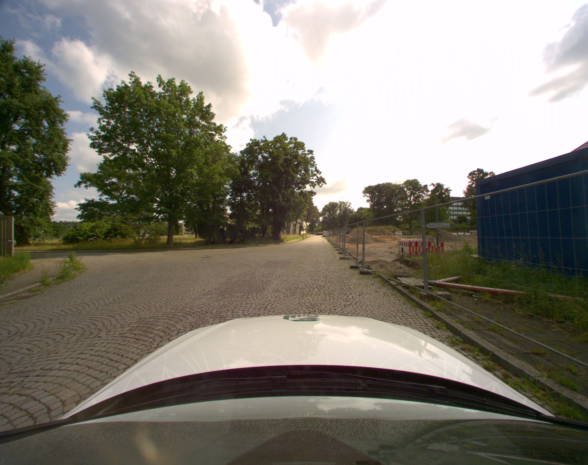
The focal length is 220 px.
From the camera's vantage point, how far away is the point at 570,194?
4772mm

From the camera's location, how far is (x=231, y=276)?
7.67m

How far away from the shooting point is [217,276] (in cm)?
791

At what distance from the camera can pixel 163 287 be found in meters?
6.50

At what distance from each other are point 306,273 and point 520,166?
695 centimetres

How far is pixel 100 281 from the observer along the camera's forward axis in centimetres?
796

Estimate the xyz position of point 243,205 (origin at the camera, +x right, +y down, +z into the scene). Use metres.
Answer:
(-8.13, -3.76, 32.93)

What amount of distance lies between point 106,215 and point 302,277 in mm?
42881

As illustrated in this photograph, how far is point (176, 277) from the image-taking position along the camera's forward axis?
7977 millimetres

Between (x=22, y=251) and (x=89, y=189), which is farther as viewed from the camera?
(x=89, y=189)

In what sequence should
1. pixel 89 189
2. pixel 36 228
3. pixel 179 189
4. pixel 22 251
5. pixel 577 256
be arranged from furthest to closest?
pixel 89 189
pixel 36 228
pixel 179 189
pixel 22 251
pixel 577 256

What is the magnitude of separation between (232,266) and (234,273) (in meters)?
1.92

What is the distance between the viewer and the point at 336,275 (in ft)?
25.1

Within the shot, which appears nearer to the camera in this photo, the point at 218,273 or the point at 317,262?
the point at 218,273

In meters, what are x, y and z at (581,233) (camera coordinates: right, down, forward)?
(5.86, 0.04, 4.54)

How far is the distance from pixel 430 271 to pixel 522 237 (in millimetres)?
2397

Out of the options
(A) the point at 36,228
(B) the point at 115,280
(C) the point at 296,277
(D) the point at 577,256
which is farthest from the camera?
(A) the point at 36,228

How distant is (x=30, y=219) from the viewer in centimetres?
3134

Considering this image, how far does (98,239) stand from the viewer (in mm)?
31804

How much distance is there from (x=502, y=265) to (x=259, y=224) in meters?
31.7

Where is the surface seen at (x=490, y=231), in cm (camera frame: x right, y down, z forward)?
(611, 2, 698)

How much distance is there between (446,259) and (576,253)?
2.84 metres
